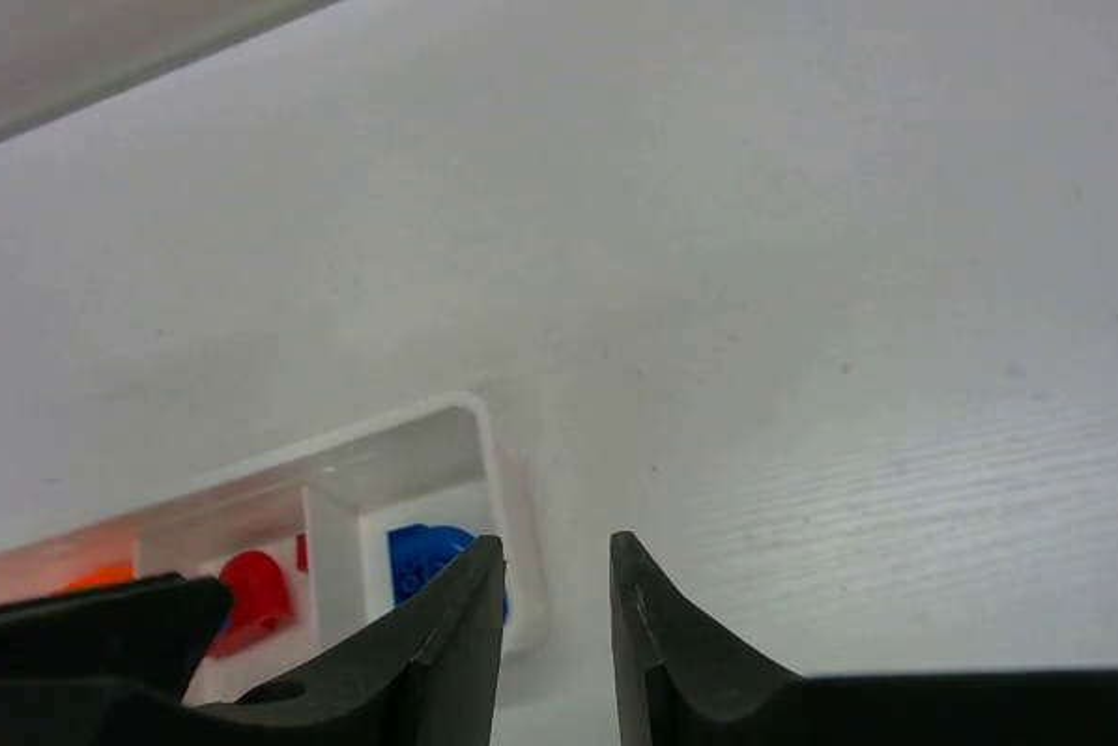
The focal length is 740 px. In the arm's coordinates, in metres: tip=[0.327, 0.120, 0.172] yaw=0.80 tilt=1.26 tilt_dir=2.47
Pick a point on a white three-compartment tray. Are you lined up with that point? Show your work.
White three-compartment tray: pixel (425, 462)
Spot straight below the gripper: (684, 638)
Offset right in the picture ~ -0.097 m
Offset up in the picture ~ 0.071 m
Picture right, in the arm's axes = (cos(yaw), sin(yaw)) = (cos(0.80), sin(0.80)) = (0.697, 0.717)
Picture up, in the arm's axes = (-sin(yaw), cos(yaw)) = (-0.717, 0.697)
Move = offset right * picture right + offset up * picture up = -0.097 * (0.697, 0.717) + 0.071 * (-0.717, 0.697) = (-0.119, -0.020) m
New position = tip + move = (0.327, 0.120) + (-0.119, -0.020) = (0.208, 0.100) m
Distance to move = sqrt((-0.119)**2 + (-0.020)**2) = 0.121 m
Lined up (within 0.02 m)? 0.121 >= 0.02, so no
